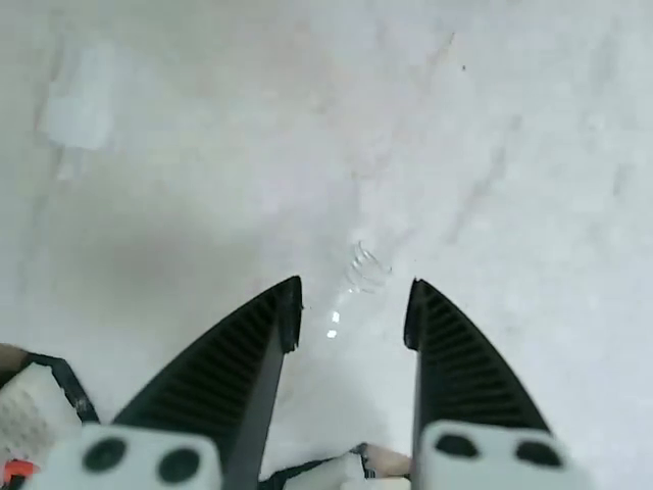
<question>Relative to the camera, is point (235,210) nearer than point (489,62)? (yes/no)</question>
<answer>No.</answer>
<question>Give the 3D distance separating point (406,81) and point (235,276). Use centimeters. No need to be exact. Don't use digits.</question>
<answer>Eleven centimetres.</answer>
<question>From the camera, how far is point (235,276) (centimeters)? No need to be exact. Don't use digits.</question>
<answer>Twenty-one centimetres.</answer>
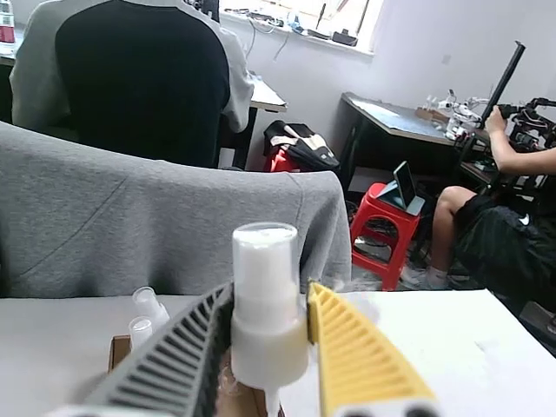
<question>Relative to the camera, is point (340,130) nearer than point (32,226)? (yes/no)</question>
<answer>No.</answer>
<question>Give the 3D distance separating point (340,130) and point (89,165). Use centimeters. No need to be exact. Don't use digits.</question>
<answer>Two hundred ten centimetres.</answer>
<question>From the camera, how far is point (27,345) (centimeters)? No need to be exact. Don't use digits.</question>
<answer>Forty-five centimetres.</answer>
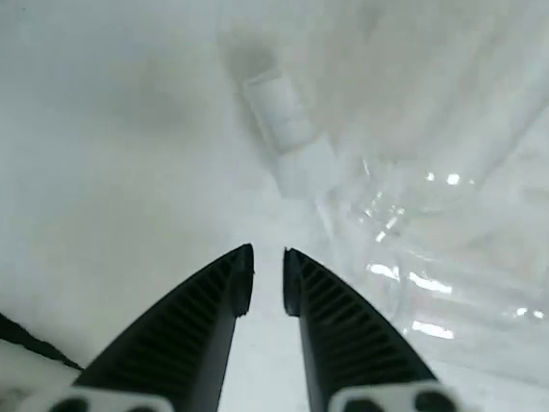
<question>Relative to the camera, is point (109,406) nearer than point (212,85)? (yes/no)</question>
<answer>Yes.</answer>
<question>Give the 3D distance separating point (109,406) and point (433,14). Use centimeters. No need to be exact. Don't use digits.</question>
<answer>Sixteen centimetres.</answer>
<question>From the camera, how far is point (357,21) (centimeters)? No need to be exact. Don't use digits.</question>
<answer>Sixteen centimetres.</answer>
